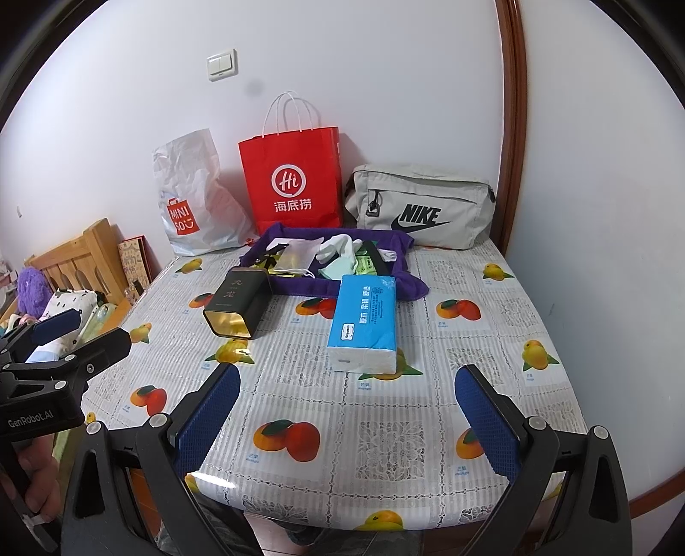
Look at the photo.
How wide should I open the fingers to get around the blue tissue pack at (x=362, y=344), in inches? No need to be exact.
3

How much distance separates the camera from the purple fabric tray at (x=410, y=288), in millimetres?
455

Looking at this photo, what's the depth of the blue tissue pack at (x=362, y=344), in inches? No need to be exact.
13

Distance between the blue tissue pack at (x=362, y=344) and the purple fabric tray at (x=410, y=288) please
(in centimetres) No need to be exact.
18

